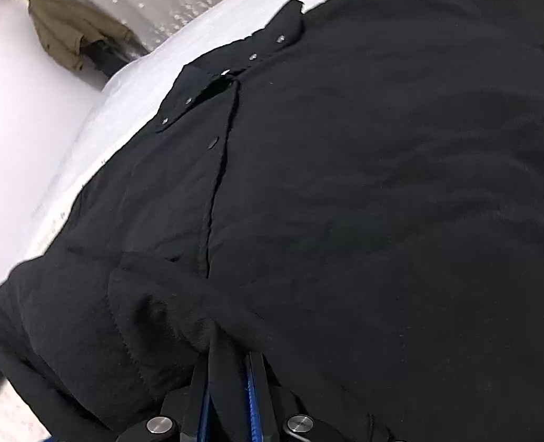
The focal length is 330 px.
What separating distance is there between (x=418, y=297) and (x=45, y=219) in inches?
36.04

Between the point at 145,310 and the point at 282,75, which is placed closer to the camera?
the point at 145,310

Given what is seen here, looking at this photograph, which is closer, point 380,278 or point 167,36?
point 380,278

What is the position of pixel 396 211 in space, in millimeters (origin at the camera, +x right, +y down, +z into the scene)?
(60, -6, 149)

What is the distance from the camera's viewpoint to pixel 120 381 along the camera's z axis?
0.397 ft

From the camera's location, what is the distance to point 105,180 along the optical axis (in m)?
0.375

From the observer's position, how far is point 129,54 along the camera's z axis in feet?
6.592

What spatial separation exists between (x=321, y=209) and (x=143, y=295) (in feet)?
0.329

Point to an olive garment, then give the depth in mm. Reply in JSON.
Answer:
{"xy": [67, 26], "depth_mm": 1494}

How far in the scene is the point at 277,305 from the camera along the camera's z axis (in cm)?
15.6

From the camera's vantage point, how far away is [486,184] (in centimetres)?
12.7

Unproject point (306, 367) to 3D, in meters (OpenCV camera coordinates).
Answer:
(0.015, 0.058, 0.119)

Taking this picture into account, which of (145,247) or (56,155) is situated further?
(56,155)

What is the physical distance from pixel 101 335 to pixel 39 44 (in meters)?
2.473

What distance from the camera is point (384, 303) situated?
127 millimetres

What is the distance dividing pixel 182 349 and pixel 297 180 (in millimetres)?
119

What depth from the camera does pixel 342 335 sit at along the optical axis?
0.130m

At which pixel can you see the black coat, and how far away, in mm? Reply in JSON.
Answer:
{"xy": [415, 203], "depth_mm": 146}

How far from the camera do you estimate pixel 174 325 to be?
0.416 ft
